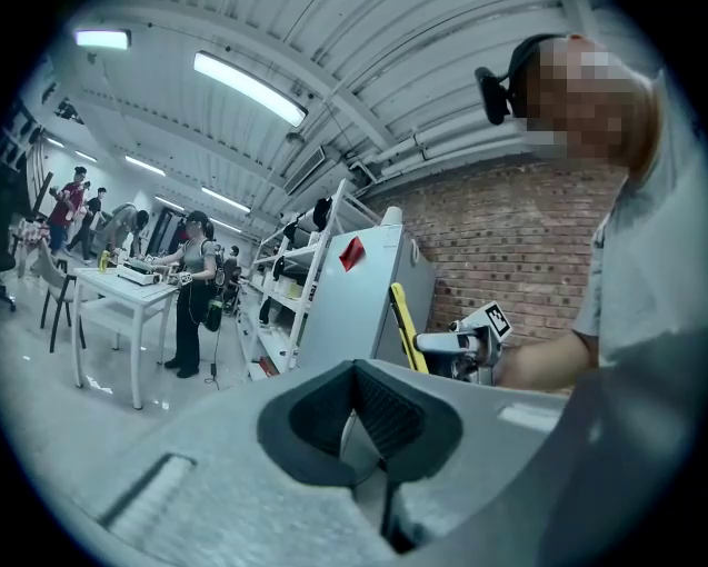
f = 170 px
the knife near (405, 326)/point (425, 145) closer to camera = knife near (405, 326)
